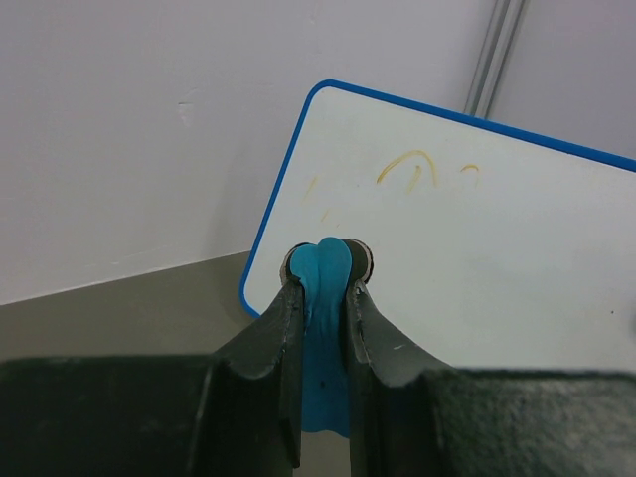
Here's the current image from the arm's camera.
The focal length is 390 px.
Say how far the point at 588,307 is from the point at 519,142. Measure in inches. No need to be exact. I get 4 in.
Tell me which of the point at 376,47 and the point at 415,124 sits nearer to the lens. The point at 415,124 is in front.
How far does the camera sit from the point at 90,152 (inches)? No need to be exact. Around 13 in.
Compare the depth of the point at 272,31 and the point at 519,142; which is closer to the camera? Looks like the point at 519,142.
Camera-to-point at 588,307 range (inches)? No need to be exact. The point at 588,307 sits about 9 in away.
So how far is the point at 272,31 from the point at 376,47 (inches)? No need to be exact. My estimate is 5 in.
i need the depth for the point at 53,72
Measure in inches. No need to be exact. 12 in or so.
